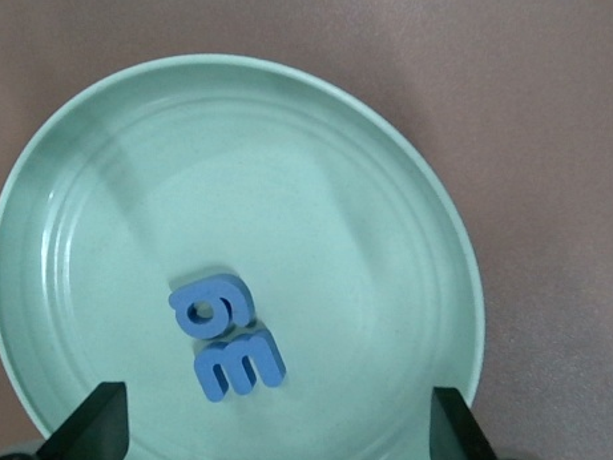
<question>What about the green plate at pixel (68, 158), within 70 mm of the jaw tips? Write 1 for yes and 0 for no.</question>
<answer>0</answer>
